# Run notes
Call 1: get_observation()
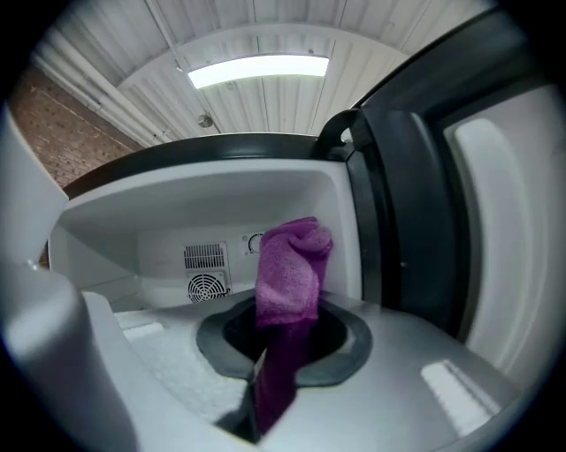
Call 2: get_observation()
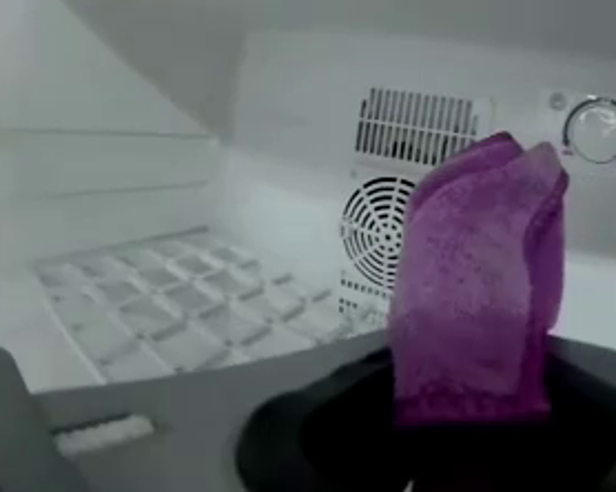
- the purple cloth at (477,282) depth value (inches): 3
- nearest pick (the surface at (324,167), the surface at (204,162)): surface at (324,167)
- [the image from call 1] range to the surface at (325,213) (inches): 4
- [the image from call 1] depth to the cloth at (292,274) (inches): 3
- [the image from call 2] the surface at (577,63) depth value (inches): 5
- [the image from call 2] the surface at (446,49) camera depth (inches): 6
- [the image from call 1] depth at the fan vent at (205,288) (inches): 8
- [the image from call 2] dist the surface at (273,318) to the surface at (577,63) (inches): 9
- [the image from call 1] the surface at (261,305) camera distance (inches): 3
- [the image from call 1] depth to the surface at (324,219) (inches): 4
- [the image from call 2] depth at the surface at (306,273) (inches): 11
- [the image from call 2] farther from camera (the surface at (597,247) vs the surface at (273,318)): surface at (273,318)
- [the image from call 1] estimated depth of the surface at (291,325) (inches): 3
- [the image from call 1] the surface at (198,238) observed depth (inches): 9
